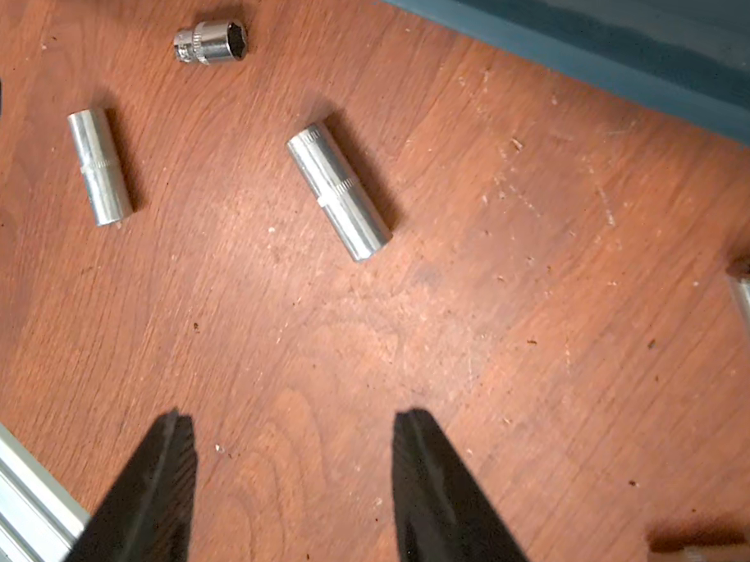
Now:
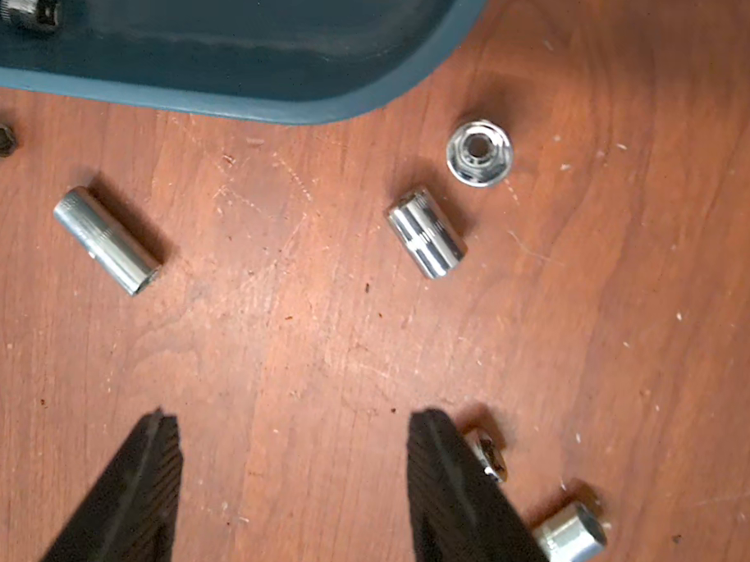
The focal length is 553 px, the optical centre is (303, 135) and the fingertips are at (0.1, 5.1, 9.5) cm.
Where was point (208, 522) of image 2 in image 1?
[353, 509]
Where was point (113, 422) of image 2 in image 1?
[273, 373]
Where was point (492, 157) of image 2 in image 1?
out of view
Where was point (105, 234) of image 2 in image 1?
[342, 185]
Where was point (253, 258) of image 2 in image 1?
[510, 263]
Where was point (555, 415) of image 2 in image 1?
out of view
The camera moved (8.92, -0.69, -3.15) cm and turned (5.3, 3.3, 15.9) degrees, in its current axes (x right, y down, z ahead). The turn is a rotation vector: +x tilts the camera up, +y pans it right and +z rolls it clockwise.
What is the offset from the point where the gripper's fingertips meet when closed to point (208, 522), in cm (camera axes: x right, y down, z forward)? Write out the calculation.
Same point in image 1: (353, 509)
Lens distortion: small
Corrected for the turn = (353, 509) rotated by (-5.3, -3.3, -15.9) degrees = (437, 558)
Shift in x = 437 - 208 = 229 px
Pixels from centre = 437 - 303 = 134 px
Depth = (focal length × move right - pixels from centre × move ahead) / shift = (553 × 8.92 - 134 × (-3.15)) / 229 = (4932.76 - (-422.1)) / 229 = 5354.86 / 229 = 23.4 cm
Right of the camera ≈ -4.0 cm
Down from the camera ≈ 15.3 cm
From the fingertips = (right, down, depth) - fingertips = (-4.0, 15.3, 23.4) - (0.1, 5.1, 9.5) = (-4.1, 10.2, 13.9) cm
Between the fingers? no
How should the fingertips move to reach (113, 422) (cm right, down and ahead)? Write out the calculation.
Same point in image 1: (273, 373)
Lens distortion: small
Corrected for the turn = (273, 373) rotated by (-5.3, -3.3, -15.9) degrees = (316, 440)
Shift in x = 316 - 113 = 203 px
Pixels from centre = 316 - 303 = 13 px
Depth = (focal length × move right - pixels from centre × move ahead) / shift = (553 × 8.92 - 13 × (-3.15)) / 203 = (4932.76 - (-40.95)) / 203 = 4973.71 / 203 = 24.5 cm
Right of the camera ≈ -8.4 cm
Down from the camera ≈ 11.9 cm
From the fingertips = (right, down, depth) - fingertips = (-8.4, 11.9, 24.5) - (0.1, 5.1, 9.5) = (-8.5, 6.8, 15.0) cm
Between the fingers? no
